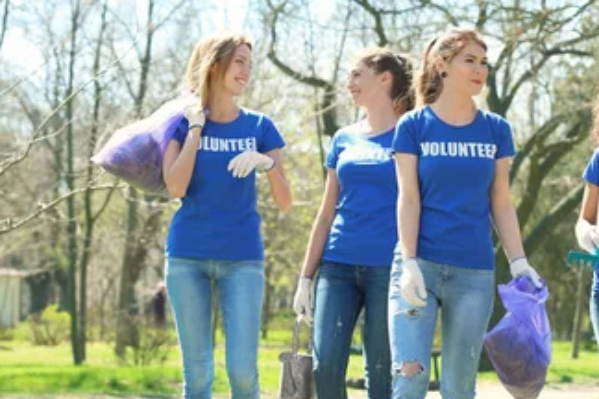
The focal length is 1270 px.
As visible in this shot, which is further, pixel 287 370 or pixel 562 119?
pixel 562 119

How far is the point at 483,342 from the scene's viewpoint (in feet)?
17.7

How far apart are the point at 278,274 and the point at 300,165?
14582 mm

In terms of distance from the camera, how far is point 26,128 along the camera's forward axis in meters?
30.4

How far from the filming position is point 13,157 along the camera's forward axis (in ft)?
32.4

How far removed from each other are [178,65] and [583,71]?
7.26 metres

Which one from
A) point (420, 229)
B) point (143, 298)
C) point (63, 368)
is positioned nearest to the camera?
point (420, 229)

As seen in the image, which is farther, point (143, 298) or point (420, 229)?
point (143, 298)

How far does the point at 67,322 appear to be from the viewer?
118ft

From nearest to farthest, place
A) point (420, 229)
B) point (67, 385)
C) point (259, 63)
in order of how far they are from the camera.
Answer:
1. point (420, 229)
2. point (67, 385)
3. point (259, 63)

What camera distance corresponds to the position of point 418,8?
76.7 ft

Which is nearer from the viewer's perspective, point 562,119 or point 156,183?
point 156,183

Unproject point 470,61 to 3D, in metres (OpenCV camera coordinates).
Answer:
(0.73, -0.59, 5.44)

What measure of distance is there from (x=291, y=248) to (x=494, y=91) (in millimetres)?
12867

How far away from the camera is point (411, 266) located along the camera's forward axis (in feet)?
17.2

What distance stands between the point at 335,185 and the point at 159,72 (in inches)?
723

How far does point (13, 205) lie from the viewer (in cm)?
3680

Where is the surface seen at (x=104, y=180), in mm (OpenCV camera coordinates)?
(-1918, -190, 12715)

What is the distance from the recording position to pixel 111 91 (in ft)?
86.5

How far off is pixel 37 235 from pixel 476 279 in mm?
40417

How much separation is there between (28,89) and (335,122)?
23.3ft

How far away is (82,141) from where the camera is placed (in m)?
25.7

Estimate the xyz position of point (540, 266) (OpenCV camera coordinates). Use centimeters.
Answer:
(806, 225, 4206)
